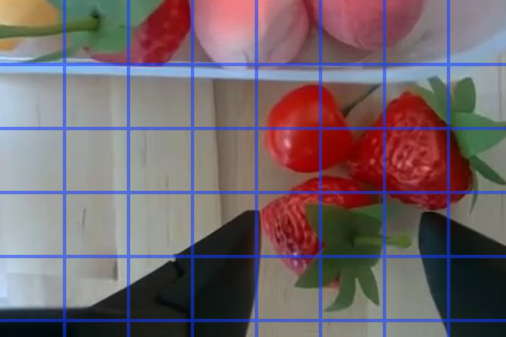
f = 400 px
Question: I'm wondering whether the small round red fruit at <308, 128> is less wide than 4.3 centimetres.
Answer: Yep.

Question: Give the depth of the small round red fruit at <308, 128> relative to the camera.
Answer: 10.2 centimetres.

